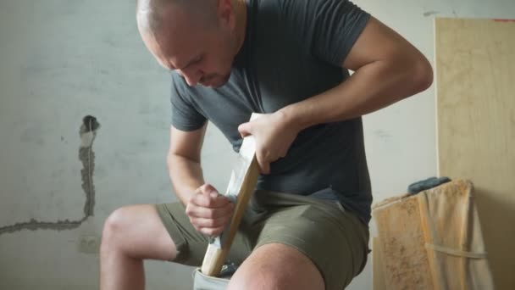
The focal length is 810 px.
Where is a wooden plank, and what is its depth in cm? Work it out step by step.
Location: (241, 198)
Edge pixels: (211, 275), (258, 115)
Size in pixels = sqrt((258 - 211)^2 + (275 - 115)^2) = 167 px
Physical size ≈ 30.0 cm
Distance from the camera = focal length * physical size / size in pixels = 810 * 30.0 / 167 = 145.5 cm
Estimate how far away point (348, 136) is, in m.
1.532
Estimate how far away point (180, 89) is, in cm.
164.8
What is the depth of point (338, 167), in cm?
150.2
